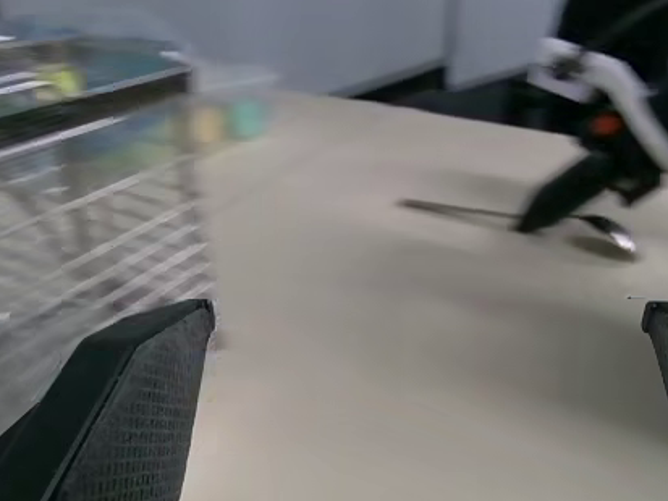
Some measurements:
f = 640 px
Between the spot at pixel (x=256, y=102) and the spot at pixel (x=120, y=419), the more distant from the lens is the spot at pixel (x=256, y=102).
In this image, the depth of the spot at pixel (x=565, y=185) is roughly 40.3 cm.
Relative to the camera, the spot at pixel (x=10, y=112) sits at a depth of 18.9 cm.
Comparing the spot at pixel (x=652, y=180) with the spot at pixel (x=479, y=223), the nearer to the camera is the spot at pixel (x=652, y=180).
The Euclidean distance from the spot at pixel (x=565, y=185) to the spot at pixel (x=479, y=223) measures 7.2 cm.
